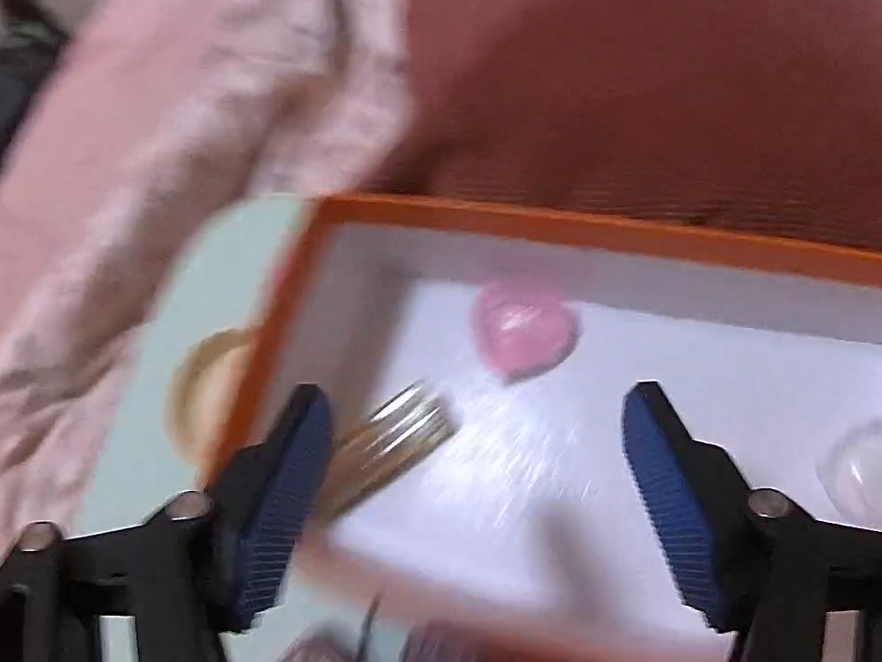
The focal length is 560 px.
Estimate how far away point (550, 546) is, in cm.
18.2
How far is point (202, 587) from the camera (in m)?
0.061
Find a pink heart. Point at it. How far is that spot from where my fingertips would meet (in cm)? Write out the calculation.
Where the fingertips would meet: at (479, 402), depth ≈ 12.9 cm
Pink heart: at (524, 325), depth ≈ 22.4 cm
Forward = object depth - fingertip depth = 22.4 - 12.9 = 9.5 cm
Right of the fingertips ≈ 1.9 cm
Down from the fingertips ≈ -0.6 cm
Total distance = √(forward² + right² + down²) = √(9.5² + 1.9² + (-0.6)²) = 9.7 cm
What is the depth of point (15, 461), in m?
0.322
